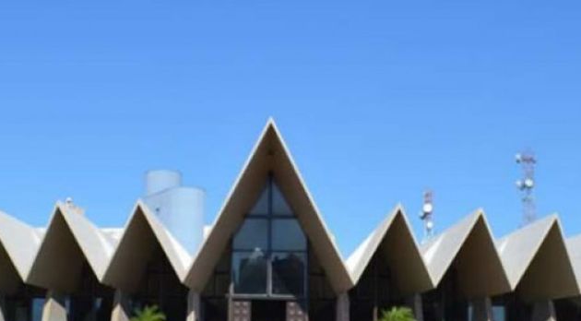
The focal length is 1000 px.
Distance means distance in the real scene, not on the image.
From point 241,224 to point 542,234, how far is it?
41.1ft

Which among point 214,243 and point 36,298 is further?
point 36,298

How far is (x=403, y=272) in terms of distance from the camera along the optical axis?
4321cm

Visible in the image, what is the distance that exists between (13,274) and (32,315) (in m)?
3.56

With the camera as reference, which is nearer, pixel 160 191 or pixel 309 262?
pixel 309 262

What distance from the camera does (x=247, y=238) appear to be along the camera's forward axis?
4309 centimetres

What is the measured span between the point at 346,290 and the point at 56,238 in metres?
12.1

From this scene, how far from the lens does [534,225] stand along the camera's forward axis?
42.0 m

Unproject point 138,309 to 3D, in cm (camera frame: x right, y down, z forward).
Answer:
(-696, 684, 4557)

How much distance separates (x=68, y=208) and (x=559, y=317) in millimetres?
23778

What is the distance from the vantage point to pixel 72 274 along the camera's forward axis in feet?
147

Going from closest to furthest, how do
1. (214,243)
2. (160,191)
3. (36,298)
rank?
(214,243), (36,298), (160,191)

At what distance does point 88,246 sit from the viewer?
4114cm

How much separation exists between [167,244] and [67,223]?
4120mm

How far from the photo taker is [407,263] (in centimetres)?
4182

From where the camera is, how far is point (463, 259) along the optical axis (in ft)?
144

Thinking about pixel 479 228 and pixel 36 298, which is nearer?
pixel 479 228

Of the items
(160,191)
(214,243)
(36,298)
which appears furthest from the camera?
(160,191)

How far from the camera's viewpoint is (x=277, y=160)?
1564 inches

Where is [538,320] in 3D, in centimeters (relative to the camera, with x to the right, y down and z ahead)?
(1095, 708, 4433)

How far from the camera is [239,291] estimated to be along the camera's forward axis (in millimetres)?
42616

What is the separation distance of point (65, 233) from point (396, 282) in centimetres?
1489

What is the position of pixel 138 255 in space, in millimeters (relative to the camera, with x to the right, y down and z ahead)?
(-6610, 4162, 43327)
